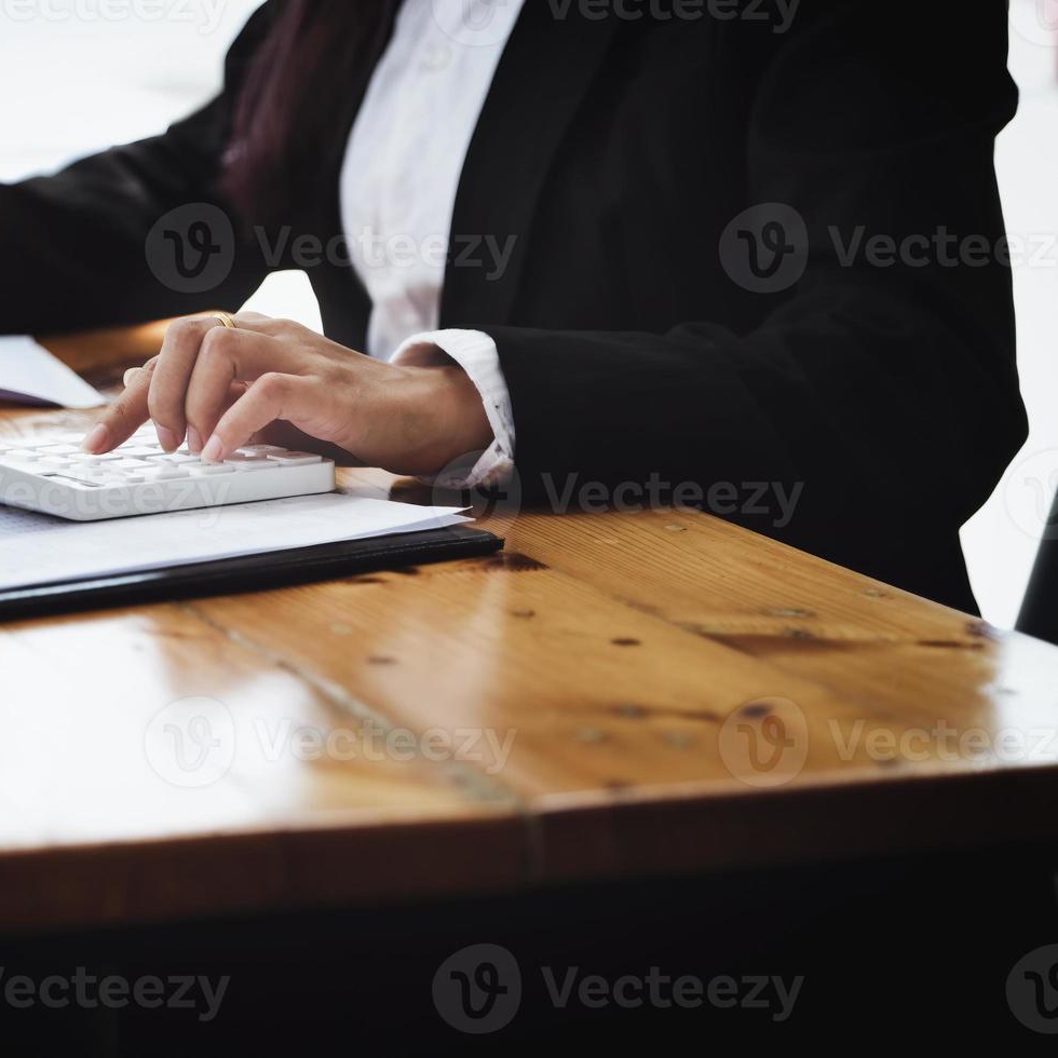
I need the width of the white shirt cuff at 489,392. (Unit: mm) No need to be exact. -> 70 mm.
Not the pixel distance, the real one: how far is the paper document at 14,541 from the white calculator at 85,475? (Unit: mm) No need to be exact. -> 67 mm.
